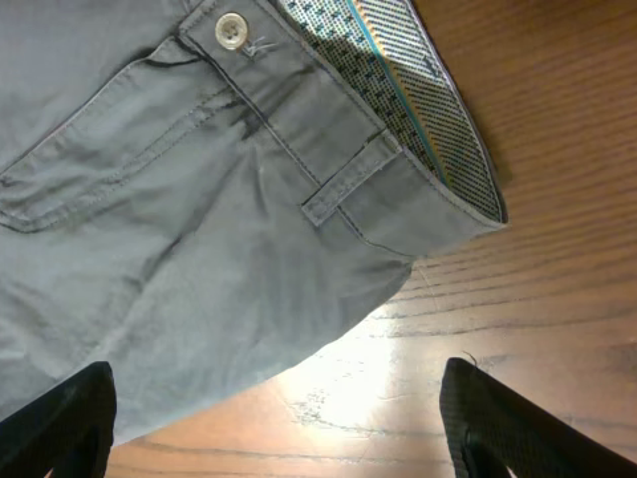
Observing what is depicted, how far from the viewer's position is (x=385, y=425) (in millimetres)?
267

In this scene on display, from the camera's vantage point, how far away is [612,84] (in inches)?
7.35

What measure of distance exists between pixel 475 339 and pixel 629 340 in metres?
0.069

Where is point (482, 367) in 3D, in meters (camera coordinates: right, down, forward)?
(0.087, 0.069, 0.241)

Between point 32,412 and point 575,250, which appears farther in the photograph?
point 575,250

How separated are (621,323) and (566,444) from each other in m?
0.192

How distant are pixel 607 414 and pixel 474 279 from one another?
102 millimetres

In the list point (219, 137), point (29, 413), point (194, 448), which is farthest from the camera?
point (194, 448)

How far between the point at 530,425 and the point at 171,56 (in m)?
0.207

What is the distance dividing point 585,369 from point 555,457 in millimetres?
202

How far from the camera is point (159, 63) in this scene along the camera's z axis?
205mm

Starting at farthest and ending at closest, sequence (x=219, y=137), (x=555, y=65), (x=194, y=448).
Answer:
(x=194, y=448) → (x=219, y=137) → (x=555, y=65)

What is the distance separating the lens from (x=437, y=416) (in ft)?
0.846

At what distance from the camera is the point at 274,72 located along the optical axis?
0.651 feet

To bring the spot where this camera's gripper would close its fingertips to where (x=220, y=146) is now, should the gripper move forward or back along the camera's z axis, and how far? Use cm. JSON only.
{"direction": "forward", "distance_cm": 11.8}

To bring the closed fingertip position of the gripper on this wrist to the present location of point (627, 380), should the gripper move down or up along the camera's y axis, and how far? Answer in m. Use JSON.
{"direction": "down", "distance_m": 0.036}

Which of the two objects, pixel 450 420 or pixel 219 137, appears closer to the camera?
pixel 450 420

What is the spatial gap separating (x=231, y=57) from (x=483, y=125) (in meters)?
0.119

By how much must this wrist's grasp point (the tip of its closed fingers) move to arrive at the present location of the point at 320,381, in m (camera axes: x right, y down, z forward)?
(0.011, 0.052, 0.169)

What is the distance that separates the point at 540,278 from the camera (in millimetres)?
219

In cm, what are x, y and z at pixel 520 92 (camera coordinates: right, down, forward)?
(8.6, -6.3, 19.2)

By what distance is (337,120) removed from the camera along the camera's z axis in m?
0.197

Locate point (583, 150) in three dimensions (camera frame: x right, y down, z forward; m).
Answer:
(0.113, -0.038, 0.197)

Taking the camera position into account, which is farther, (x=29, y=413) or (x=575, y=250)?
(x=575, y=250)

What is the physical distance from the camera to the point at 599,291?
0.217 m

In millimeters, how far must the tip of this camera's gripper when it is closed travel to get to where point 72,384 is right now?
41

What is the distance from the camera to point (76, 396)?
7.3 cm
